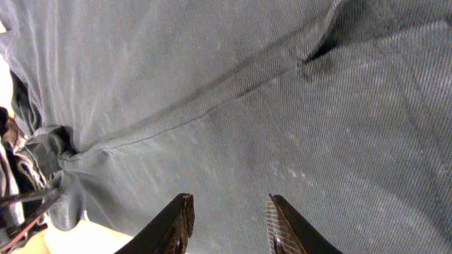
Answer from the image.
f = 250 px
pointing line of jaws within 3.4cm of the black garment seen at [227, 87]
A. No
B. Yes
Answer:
B
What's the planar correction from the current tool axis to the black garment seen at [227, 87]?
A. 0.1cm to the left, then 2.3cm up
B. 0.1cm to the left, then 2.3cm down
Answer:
A
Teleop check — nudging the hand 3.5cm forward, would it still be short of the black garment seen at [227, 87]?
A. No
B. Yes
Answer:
B
